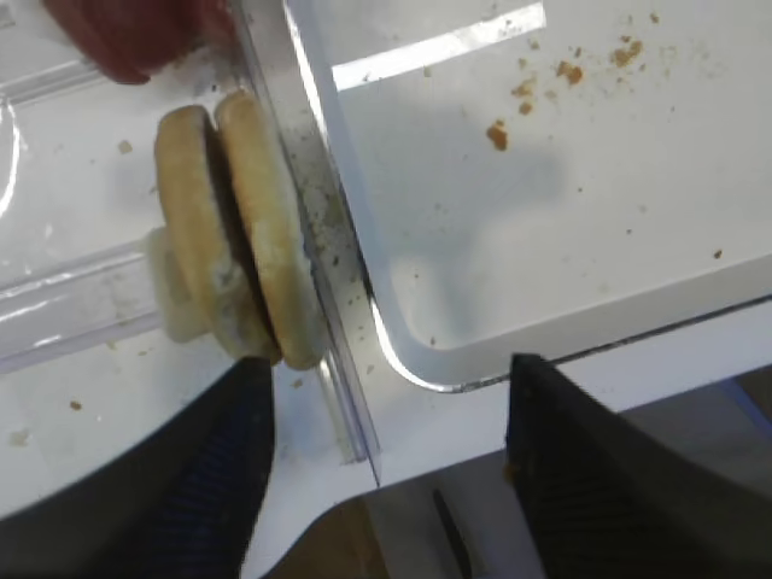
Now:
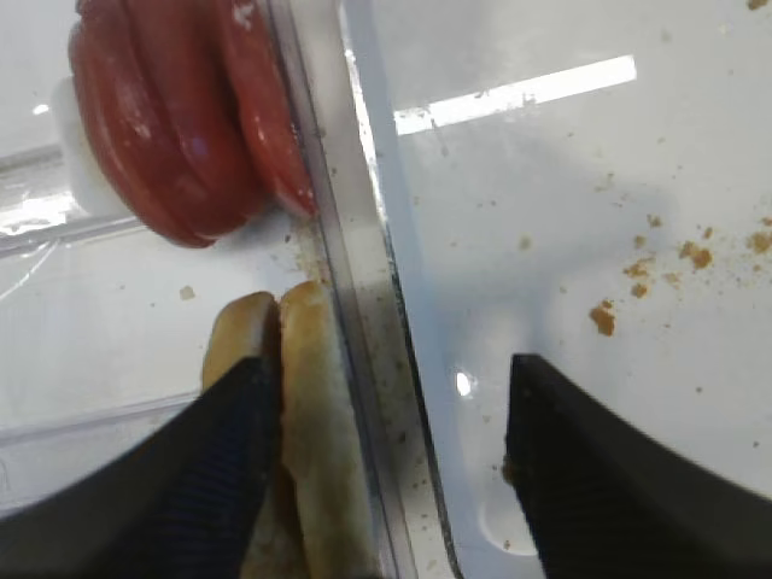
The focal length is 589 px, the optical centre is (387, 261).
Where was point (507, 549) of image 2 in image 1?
[433, 345]
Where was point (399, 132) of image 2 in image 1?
out of view
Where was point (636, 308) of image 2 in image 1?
[524, 124]
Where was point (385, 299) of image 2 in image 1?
[309, 138]
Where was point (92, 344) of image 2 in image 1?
[39, 203]
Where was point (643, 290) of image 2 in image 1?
[528, 107]
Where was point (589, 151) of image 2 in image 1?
out of view
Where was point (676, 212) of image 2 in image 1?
[550, 36]
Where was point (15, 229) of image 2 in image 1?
out of view
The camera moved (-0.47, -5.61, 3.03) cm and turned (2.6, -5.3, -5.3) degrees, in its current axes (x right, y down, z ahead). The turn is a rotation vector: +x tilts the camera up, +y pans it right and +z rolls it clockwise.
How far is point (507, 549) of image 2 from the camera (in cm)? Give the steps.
Same point in image 1: (433, 345)
Lens distortion: small
Corrected for the turn = (433, 345) rotated by (-2.6, 5.3, 5.3) degrees = (479, 380)
Shift in y = 380 - 549 = -169 px
Pixels from centre = 380 - 261 = 119 px
Depth = (focal length * move down - pixels from centre * move ahead) / shift = (589 * (-5.61) - 119 * 3.03) / (-169) = (-3304.29 - 360.57) / (-169) = -3664.86 / (-169) = 21.7 cm
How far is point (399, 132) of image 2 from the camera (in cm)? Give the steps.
Same point in image 1: out of view, so can't triangulate
Depth ~ 21.0 cm
